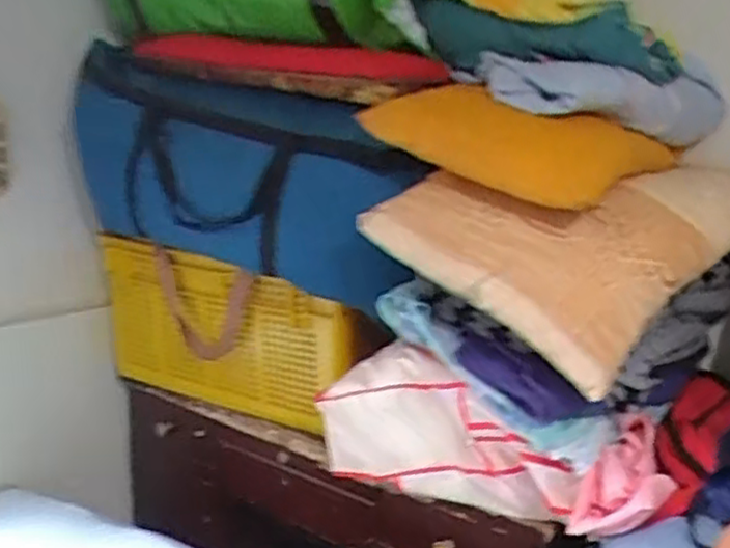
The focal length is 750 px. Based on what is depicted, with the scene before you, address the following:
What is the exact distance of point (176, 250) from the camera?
54.88 inches

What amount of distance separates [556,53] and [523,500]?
0.63 metres

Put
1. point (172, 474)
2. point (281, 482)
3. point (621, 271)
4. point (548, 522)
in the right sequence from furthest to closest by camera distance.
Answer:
point (172, 474), point (281, 482), point (548, 522), point (621, 271)

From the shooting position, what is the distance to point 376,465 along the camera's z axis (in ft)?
3.66

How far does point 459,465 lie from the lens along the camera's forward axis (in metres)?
1.05

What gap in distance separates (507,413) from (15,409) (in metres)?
1.14

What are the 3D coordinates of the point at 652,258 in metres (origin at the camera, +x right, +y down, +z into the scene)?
(0.349, -0.018, 0.895)

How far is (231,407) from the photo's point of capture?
142.5 cm

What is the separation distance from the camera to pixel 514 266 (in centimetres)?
90.0

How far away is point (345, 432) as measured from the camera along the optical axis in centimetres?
113.5

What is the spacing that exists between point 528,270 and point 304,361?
1.847 ft

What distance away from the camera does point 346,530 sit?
1.26 metres

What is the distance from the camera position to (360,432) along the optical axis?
112.8 centimetres

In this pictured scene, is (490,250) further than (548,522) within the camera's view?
No

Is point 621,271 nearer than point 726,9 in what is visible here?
Yes

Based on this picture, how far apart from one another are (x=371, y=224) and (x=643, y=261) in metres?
0.34

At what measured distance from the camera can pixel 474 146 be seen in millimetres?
1031

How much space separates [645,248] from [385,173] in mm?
424

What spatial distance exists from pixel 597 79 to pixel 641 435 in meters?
0.49

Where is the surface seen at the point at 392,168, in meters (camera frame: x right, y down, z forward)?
(0.042, -0.162, 1.147)

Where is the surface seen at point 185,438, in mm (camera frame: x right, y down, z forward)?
(-365, 334, 1532)

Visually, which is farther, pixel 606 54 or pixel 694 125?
pixel 694 125

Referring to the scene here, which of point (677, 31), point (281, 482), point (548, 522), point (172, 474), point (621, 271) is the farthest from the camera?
point (172, 474)
